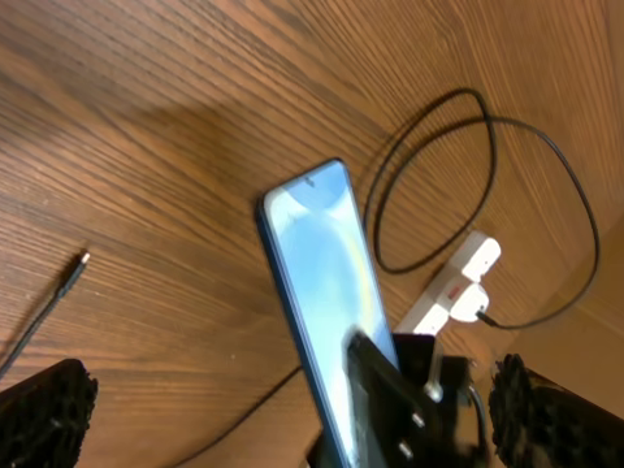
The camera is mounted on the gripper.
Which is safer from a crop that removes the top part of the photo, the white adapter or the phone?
The white adapter
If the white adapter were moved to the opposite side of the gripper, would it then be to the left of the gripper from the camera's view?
Yes
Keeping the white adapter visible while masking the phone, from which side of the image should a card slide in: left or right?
Left
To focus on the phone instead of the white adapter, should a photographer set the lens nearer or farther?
Nearer
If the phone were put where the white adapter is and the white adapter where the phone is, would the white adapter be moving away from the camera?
No
